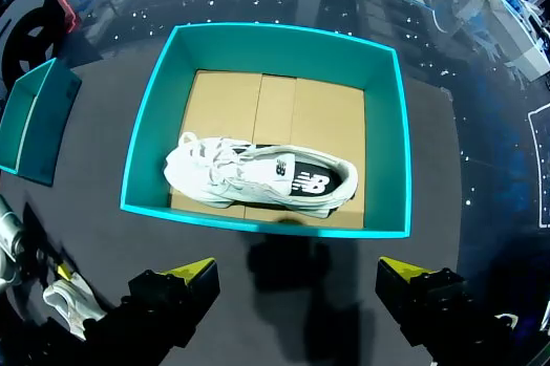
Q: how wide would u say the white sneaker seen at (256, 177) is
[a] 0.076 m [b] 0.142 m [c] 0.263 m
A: [a] 0.076 m
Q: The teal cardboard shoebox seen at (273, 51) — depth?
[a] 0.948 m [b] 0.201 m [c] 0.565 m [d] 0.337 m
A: [d] 0.337 m
